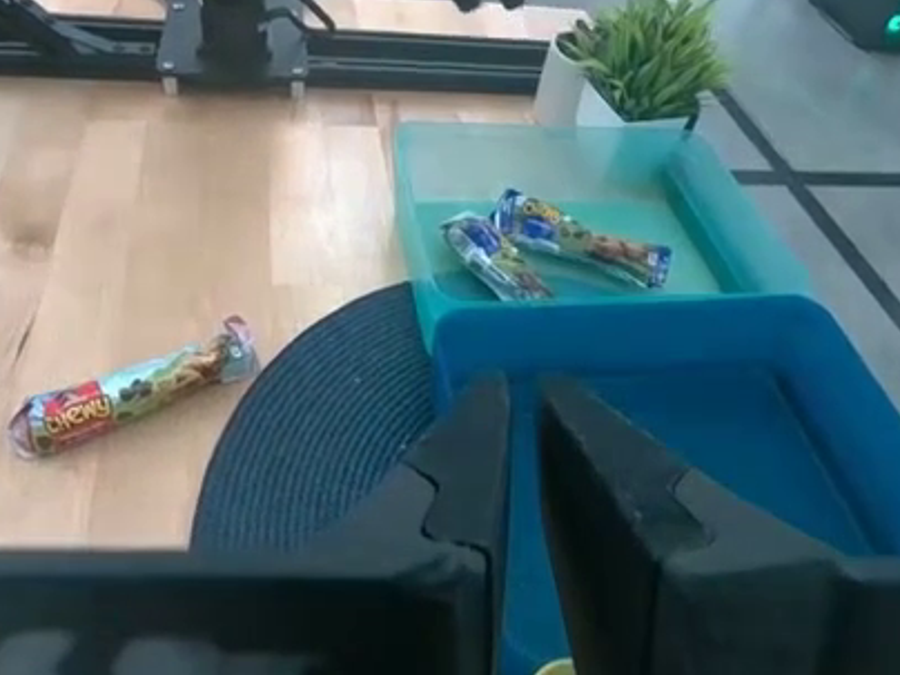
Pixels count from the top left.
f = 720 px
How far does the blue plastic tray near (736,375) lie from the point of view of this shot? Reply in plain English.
The blue plastic tray near (736,375) sits 19.7 inches from the camera.
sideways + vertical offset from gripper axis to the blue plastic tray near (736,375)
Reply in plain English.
The alignment correction needed for the blue plastic tray near (736,375) in the tool frame is 7.4 inches to the right and 6.9 inches down.
